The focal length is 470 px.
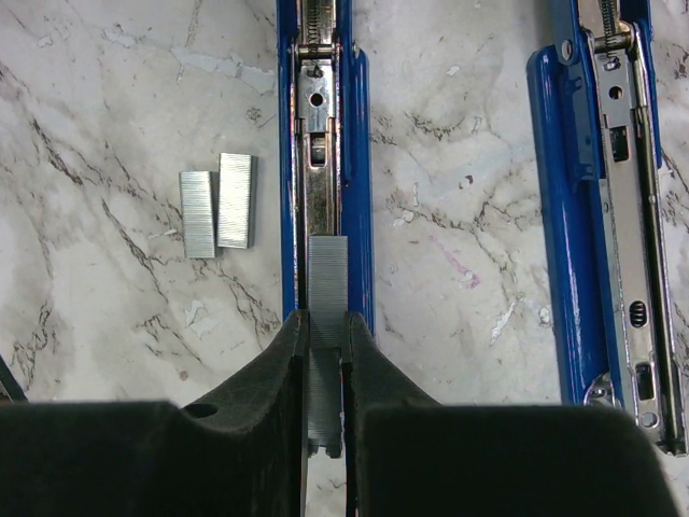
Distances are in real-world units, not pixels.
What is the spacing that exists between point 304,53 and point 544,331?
135mm

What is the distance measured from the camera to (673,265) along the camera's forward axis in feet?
0.570

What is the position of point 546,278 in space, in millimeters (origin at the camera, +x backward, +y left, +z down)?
(-178, -78, 8)

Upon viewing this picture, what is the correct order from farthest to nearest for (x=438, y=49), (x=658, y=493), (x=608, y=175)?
(x=438, y=49) > (x=608, y=175) > (x=658, y=493)

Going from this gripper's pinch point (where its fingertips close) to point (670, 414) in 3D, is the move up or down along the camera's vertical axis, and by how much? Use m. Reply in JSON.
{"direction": "down", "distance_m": 0.032}

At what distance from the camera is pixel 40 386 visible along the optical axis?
0.201 meters

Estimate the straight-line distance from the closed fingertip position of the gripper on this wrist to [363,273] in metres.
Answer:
0.031

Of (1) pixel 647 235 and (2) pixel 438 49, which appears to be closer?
(1) pixel 647 235

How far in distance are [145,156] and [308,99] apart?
74mm

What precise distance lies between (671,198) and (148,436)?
19.6 cm

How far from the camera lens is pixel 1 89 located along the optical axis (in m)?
0.182

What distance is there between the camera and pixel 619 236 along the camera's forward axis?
5.84 inches

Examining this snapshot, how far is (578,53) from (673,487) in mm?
175

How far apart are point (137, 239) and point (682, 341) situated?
0.715ft

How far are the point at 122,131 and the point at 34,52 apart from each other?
4.5 cm

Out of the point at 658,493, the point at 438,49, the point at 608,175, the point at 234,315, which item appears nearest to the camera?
the point at 658,493

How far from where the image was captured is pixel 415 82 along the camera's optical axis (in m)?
0.171

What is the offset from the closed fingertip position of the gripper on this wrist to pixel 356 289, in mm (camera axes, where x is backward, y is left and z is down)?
(-22, -9, -8)

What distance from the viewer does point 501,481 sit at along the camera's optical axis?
0.030 metres

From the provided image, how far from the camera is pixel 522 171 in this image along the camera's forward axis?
173 mm

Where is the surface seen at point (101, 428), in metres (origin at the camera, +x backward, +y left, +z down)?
(-0.033, 0.017, 0.012)

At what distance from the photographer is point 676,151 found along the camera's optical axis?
0.168 metres

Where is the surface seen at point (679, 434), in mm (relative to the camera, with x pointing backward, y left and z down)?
(-151, -111, 58)

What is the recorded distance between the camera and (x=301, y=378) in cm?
9.6

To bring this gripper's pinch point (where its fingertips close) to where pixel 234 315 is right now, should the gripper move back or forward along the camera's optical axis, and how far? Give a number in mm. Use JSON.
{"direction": "forward", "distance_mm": 41}

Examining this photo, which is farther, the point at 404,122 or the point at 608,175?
the point at 404,122

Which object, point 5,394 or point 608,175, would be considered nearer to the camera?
point 608,175
